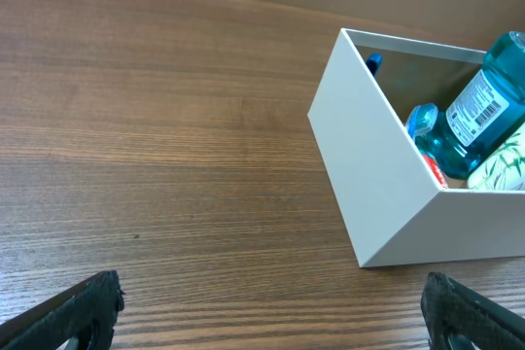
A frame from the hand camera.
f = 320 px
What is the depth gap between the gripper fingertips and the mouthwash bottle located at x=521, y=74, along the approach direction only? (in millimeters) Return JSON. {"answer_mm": 205}
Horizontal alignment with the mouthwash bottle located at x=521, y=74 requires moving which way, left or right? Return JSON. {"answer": "right"}
